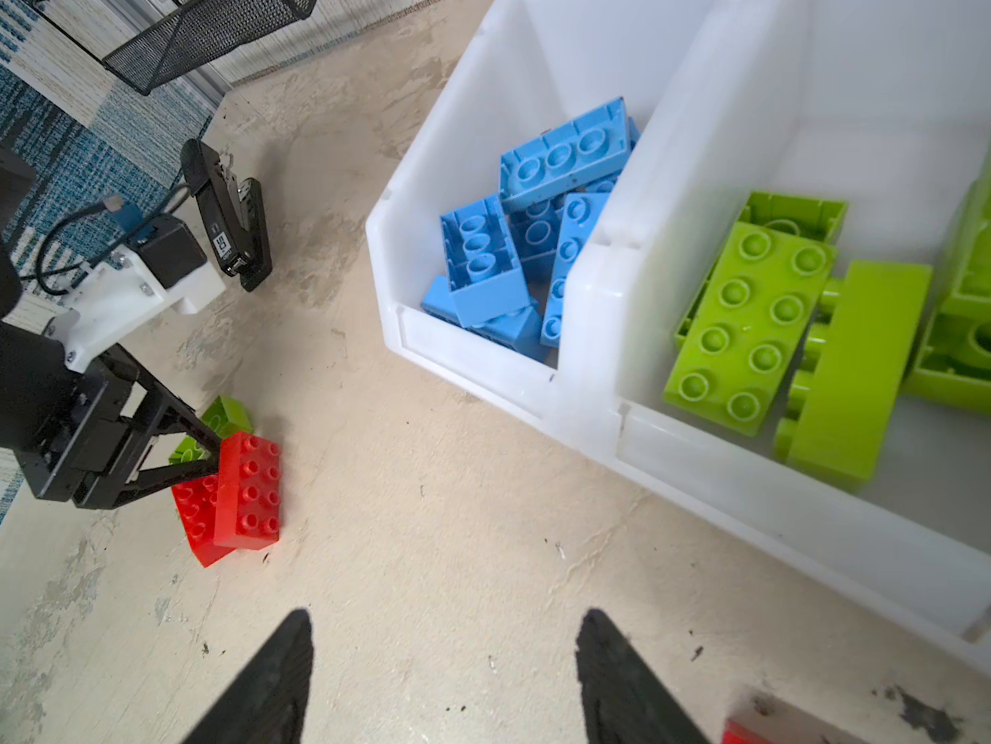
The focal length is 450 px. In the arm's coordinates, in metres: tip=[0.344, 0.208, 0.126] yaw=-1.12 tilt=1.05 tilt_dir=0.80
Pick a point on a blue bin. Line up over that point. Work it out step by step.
Blue bin: at (392, 250)
Going straight down, the gripper lands at: (584, 638)
Gap right in the image ≈ -0.049 m
Gap up in the image ≈ 0.155 m
Image right, in the arm's axes = (cos(yaw), sin(yaw)) = (cos(-1.12), sin(-1.12)) = (0.436, -0.900)
Image up, in the arm's axes = (-sin(yaw), cos(yaw)) = (0.900, 0.436)
Move = gap right * image right + gap up * image up = -0.049 * (0.436, -0.900) + 0.155 * (0.900, 0.436) = (0.118, 0.112) m
New position = tip + move = (0.344, 0.208) + (0.118, 0.112) = (0.462, 0.320) m
Length of the move = sqrt(0.118^2 + 0.112^2) = 0.163 m
Lined up to begin with (within 0.02 m)? 0.163 >= 0.02, so no
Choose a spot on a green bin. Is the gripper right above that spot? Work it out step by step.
Green bin: at (715, 466)
Going straight down, the gripper lands at: (584, 638)
Gap right in the image ≈ 0.058 m
Gap up in the image ≈ 0.043 m
Image right, in the arm's axes = (cos(yaw), sin(yaw)) = (cos(-1.12), sin(-1.12)) = (0.436, -0.900)
Image up, in the arm's axes = (-sin(yaw), cos(yaw)) = (0.900, 0.436)
Move = gap right * image right + gap up * image up = 0.058 * (0.436, -0.900) + 0.043 * (0.900, 0.436) = (0.064, -0.033) m
New position = tip + move = (0.344, 0.208) + (0.064, -0.033) = (0.408, 0.175) m
Length of the move = sqrt(0.064^2 + (-0.033)^2) = 0.072 m
Lined up (within 0.02 m)? 0.072 >= 0.02, so no
